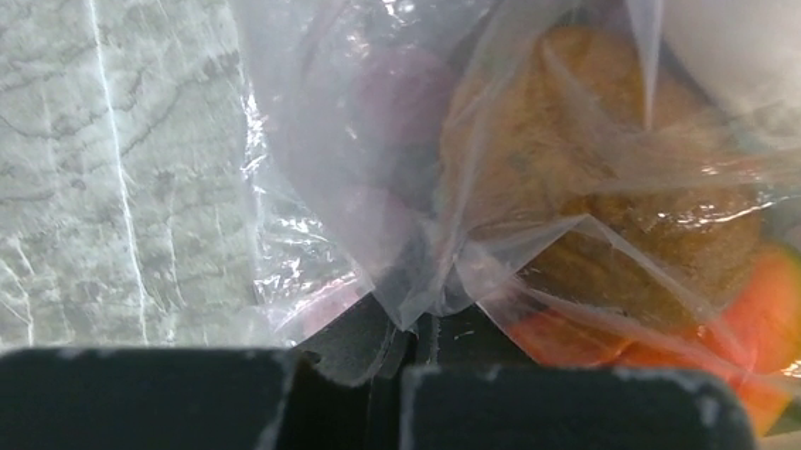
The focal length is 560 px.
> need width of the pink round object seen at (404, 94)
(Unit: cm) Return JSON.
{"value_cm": 2}
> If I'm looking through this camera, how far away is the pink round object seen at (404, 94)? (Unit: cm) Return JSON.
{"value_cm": 14}
